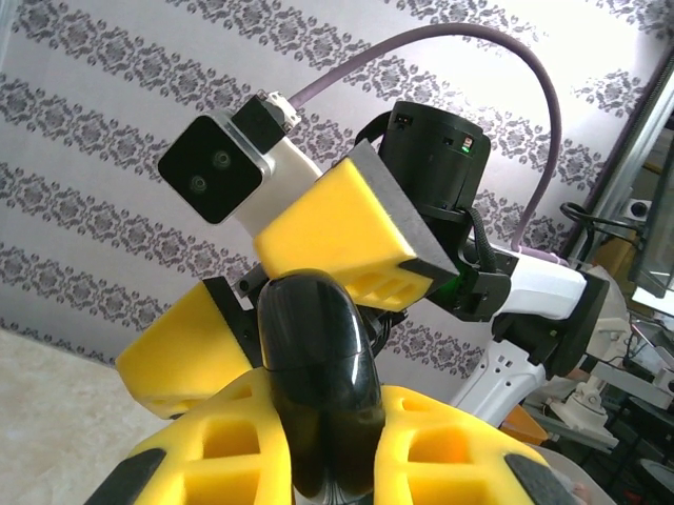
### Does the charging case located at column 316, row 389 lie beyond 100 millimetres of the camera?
No

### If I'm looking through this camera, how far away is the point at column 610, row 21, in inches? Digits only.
26.2

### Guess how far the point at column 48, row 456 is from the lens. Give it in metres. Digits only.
0.477

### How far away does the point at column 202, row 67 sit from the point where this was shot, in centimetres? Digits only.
65.4

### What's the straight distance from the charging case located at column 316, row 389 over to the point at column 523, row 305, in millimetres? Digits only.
364

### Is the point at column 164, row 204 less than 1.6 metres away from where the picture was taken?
Yes

